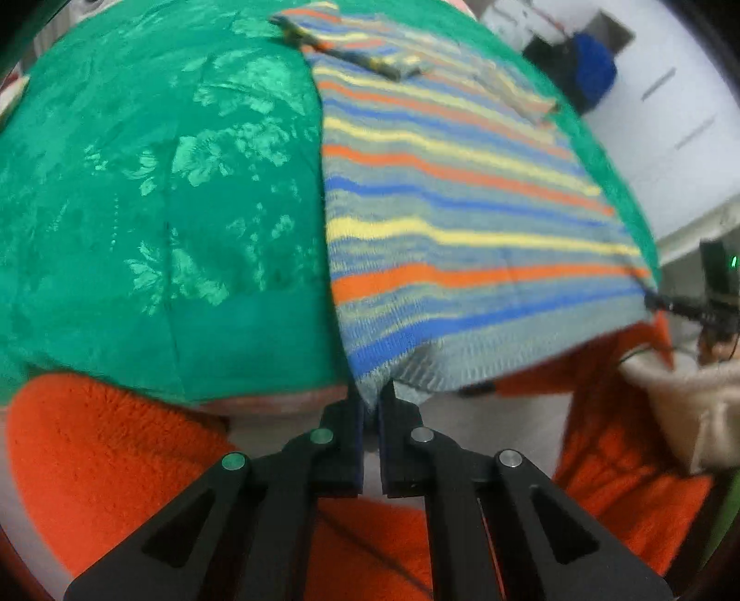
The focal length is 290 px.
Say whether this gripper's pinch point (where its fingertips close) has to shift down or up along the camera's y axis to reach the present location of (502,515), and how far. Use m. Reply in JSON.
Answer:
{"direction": "down", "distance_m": 0.018}

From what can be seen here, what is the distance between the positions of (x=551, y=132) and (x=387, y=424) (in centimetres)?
41.8

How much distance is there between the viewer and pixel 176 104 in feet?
0.432

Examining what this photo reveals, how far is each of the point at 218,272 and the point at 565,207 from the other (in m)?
0.286

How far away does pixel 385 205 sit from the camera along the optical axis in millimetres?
143

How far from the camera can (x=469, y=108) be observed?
21.9cm

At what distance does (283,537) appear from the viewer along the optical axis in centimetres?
4.1

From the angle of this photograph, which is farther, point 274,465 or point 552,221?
point 552,221

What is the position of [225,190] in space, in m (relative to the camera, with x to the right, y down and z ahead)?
(-0.074, -0.060, 0.127)

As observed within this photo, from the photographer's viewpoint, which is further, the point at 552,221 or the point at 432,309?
the point at 552,221

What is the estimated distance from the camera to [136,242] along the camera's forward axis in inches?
4.16

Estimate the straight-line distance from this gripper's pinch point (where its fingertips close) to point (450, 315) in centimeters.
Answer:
5.0

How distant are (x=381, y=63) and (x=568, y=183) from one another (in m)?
0.230

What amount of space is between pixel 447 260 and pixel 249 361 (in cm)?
11.1

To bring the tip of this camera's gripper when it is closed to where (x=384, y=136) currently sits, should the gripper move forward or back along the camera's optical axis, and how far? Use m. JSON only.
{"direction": "forward", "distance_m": 0.034}

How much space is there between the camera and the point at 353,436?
79 millimetres

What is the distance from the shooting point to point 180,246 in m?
0.113

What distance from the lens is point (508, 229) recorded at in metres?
0.172

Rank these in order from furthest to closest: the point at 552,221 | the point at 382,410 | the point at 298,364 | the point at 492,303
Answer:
the point at 552,221, the point at 492,303, the point at 298,364, the point at 382,410

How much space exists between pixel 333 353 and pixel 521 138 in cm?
29.1

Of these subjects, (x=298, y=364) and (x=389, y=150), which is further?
(x=389, y=150)

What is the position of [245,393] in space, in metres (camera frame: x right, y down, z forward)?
(-0.053, 0.038, 0.112)

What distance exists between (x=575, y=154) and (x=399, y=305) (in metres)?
0.404

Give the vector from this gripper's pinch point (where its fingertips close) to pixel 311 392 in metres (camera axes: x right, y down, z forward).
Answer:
(-0.024, 0.004, -0.009)

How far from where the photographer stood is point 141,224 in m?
0.108

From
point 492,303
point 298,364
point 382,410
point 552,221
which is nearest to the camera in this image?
point 382,410

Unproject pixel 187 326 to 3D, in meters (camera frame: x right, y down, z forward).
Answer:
(-0.078, 0.009, 0.107)
